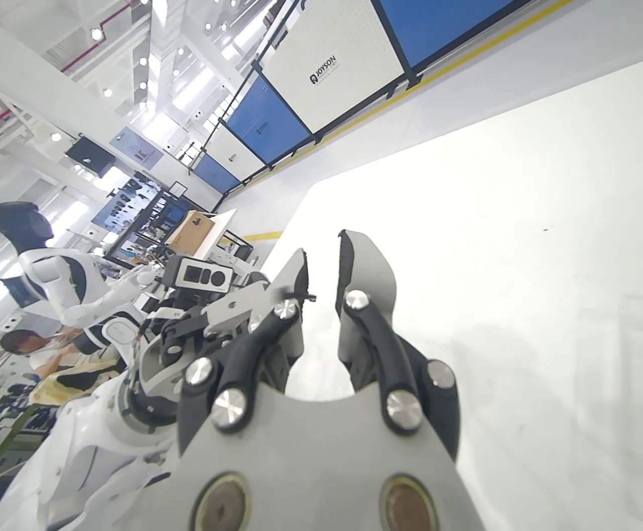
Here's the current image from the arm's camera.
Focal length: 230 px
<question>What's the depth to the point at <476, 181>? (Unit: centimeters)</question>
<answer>Looks like 30.9 centimeters.</answer>
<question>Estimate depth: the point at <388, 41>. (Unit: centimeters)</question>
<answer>194.9 centimeters, roughly.</answer>
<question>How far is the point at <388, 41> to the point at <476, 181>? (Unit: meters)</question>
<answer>Just about 2.390 meters.</answer>
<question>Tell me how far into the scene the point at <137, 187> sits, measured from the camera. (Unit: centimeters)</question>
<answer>Depth: 394.0 centimeters.</answer>
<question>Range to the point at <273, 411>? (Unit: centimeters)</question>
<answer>6.1 centimeters, roughly.</answer>
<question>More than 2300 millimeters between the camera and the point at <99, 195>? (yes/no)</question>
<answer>yes</answer>
